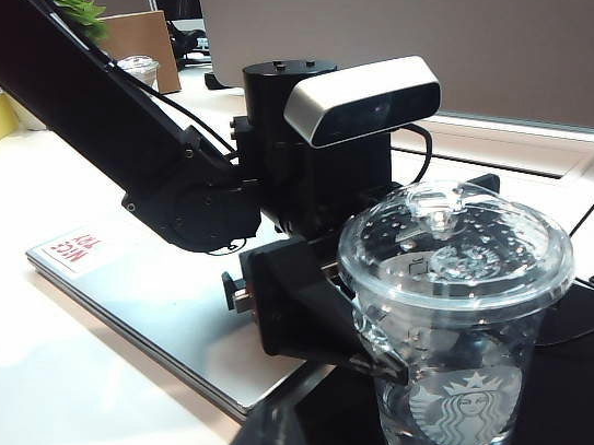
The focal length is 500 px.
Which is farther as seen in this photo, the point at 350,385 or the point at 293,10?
the point at 293,10

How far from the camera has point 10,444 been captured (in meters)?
0.300

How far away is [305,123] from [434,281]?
0.097 metres

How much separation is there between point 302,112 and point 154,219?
0.447 feet

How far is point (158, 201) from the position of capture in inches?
12.38

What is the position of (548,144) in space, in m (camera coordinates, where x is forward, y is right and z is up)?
(0.623, 0.321, 0.099)

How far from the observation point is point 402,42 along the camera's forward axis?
74.1 centimetres

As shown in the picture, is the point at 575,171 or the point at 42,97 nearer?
the point at 42,97

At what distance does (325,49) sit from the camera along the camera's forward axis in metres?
0.852

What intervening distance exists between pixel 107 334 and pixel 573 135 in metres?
0.599

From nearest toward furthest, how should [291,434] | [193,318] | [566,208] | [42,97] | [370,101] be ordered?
[291,434] < [370,101] < [42,97] < [193,318] < [566,208]

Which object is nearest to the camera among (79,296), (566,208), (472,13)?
(79,296)

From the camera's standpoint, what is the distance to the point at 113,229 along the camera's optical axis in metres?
0.506

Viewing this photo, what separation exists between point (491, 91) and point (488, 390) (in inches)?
22.42

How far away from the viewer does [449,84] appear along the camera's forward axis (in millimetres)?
717

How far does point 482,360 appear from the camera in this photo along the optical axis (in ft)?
0.623

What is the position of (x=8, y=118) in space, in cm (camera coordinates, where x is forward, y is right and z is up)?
(98.1, -54.7, 19.7)

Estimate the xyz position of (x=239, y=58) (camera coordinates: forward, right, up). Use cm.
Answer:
(103.0, -11.8, 33.5)

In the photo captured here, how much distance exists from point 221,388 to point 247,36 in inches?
32.57

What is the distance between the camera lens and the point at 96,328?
0.392 metres

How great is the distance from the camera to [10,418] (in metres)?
0.320

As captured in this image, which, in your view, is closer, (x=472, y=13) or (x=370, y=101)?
(x=370, y=101)

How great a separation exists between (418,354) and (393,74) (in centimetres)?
12.8
